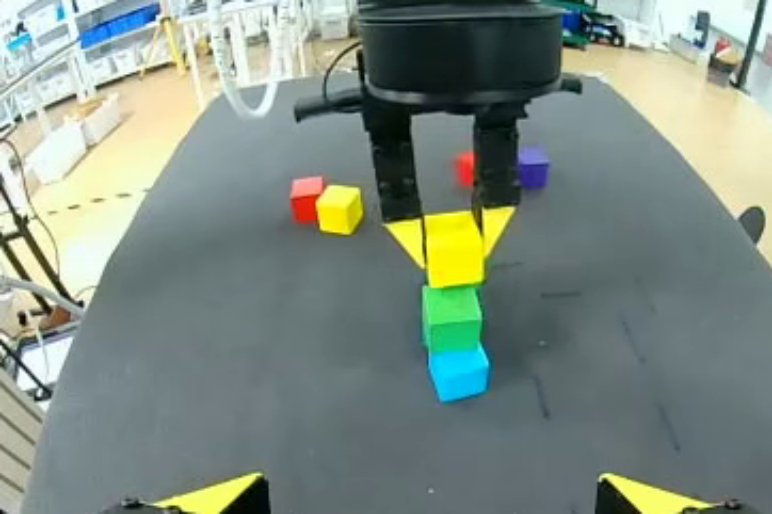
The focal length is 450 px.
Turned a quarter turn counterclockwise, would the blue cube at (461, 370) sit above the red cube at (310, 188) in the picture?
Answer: Yes
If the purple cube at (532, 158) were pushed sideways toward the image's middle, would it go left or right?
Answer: Left
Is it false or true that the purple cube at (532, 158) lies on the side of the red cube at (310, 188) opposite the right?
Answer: False
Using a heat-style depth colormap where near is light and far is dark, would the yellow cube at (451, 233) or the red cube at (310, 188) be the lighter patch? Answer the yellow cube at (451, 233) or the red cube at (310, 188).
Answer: The yellow cube
